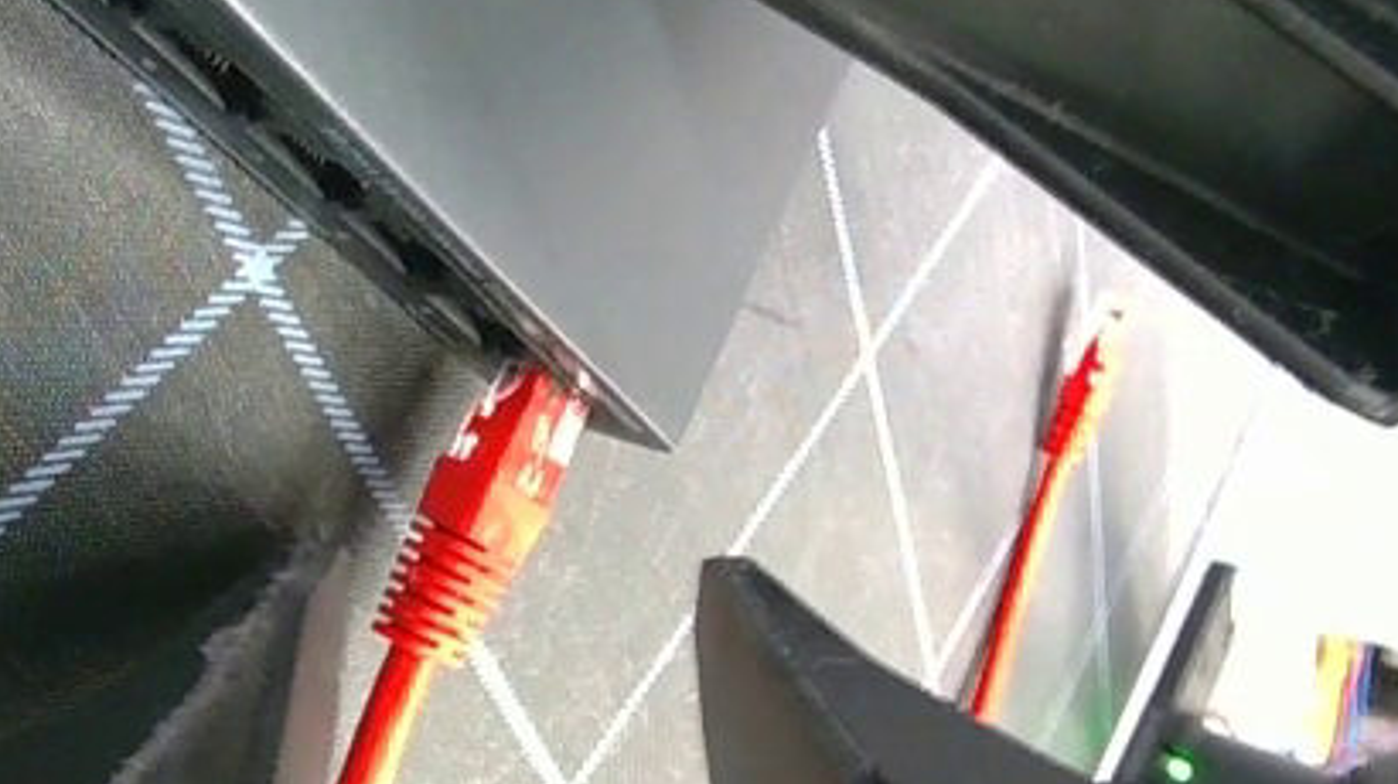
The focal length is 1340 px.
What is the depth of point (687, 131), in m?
0.15
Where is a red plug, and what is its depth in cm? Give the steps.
Pixel: (489, 492)
Edge pixels: (412, 651), (548, 380)
Apparent size = sqrt((548 - 412)**2 + (651 - 380)**2) = 303 px
Actual size ~ 3.4 cm
Depth = focal length * actual size / apparent size = 1340 * 3.4 / 303 = 15.0 cm
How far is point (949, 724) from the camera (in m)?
0.09
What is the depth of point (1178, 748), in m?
0.50
